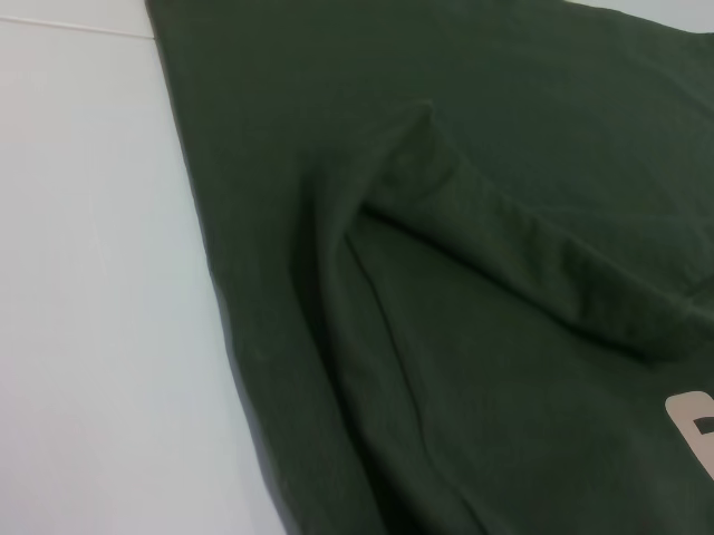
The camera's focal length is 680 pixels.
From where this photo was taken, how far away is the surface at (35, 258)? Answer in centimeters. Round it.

That's 22 centimeters.

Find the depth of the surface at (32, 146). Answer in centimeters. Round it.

25 centimeters from the camera.

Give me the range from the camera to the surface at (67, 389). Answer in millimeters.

204 millimeters from the camera.

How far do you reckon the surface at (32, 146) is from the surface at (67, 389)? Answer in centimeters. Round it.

approx 10 centimeters

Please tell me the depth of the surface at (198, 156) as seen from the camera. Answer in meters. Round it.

Somewhere near 0.28 meters.

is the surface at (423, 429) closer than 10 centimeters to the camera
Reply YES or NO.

NO

